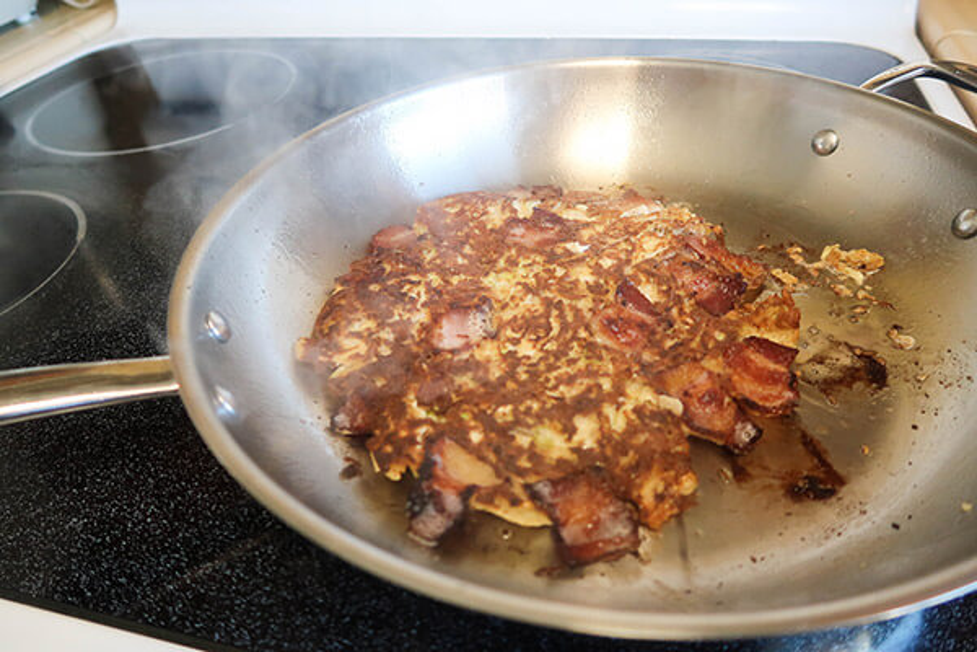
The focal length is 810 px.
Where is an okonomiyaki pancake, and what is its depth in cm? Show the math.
Position in the image: (552, 359)
Endpoints: (303, 359), (792, 354)
Apparent span = √((792 - 303)² + (359 - 354)²) = 489 px
True span ≈ 18.9 cm
Distance = focal length × true span / apparent span = 810 × 18.9 / 489 = 31.3 cm
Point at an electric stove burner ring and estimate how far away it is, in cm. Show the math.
Position in the image: (158, 103)
Endpoints: (28, 136), (295, 70)
Apparent span = √((295 - 28)² + (136 - 70)²) = 275 px
True span ≈ 17.1 cm
Distance = focal length × true span / apparent span = 810 × 17.1 / 275 = 50.4 cm
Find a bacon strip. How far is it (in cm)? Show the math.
Position in the image: (587, 517)
Endpoints: (539, 481), (632, 551)
Apparent span = √((632 - 539)² + (551 - 481)²) = 116 px
True span ≈ 3.7 cm
Distance = focal length × true span / apparent span = 810 × 3.7 / 116 = 25.8 cm
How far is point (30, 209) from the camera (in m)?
0.419
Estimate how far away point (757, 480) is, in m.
0.281
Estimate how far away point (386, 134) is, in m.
0.378
